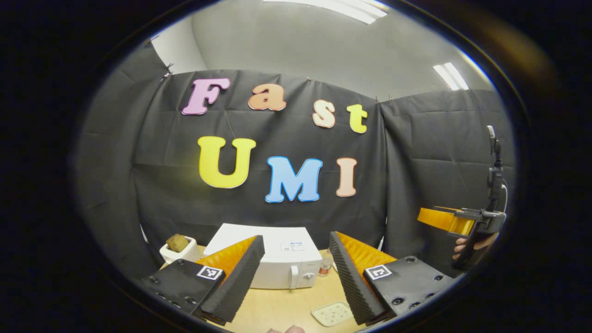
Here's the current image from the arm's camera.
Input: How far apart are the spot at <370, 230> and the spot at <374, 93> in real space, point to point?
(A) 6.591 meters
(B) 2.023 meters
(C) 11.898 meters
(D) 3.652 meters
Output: B
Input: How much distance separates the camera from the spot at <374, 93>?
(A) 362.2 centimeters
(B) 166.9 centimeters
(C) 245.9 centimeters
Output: B
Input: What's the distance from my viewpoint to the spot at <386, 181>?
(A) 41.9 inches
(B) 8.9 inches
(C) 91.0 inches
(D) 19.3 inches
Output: A
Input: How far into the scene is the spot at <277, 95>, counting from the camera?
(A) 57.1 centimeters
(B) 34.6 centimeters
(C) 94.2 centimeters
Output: C
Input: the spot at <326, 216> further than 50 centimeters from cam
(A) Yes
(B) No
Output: A
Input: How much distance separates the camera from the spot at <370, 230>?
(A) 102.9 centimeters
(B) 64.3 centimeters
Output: A
